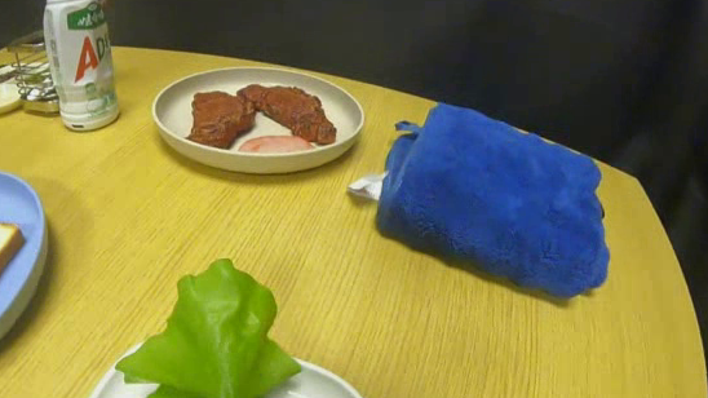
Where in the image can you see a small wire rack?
[27, 74]

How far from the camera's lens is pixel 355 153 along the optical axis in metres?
0.418

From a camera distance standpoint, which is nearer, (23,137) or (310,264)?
(310,264)

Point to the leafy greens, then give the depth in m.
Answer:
(213, 346), 0.144 m

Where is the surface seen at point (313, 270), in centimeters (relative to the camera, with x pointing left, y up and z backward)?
(2.7, -5.5, -28.0)

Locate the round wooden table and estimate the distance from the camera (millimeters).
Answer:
(490, 396), 224 millimeters

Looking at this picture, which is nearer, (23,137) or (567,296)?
(567,296)

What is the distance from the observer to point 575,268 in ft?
0.915

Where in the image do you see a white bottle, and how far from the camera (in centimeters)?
(79, 48), 31.2 centimeters

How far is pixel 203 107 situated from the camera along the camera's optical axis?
405mm

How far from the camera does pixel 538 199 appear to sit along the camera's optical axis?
0.968ft

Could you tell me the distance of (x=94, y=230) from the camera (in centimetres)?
26.4

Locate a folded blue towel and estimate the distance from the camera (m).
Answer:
[496, 198], 0.293 m

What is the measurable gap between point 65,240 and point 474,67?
0.611m

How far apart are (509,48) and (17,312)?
0.695 metres

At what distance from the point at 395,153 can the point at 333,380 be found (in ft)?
0.835

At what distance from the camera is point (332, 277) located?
0.911 ft

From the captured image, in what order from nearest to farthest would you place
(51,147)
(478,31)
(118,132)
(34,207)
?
(34,207), (51,147), (118,132), (478,31)

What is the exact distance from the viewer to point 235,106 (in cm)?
41.2

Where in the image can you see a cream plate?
(184, 136)

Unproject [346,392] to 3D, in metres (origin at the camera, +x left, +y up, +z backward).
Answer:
(-0.001, -0.106, -0.187)

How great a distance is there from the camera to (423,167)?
0.992 feet
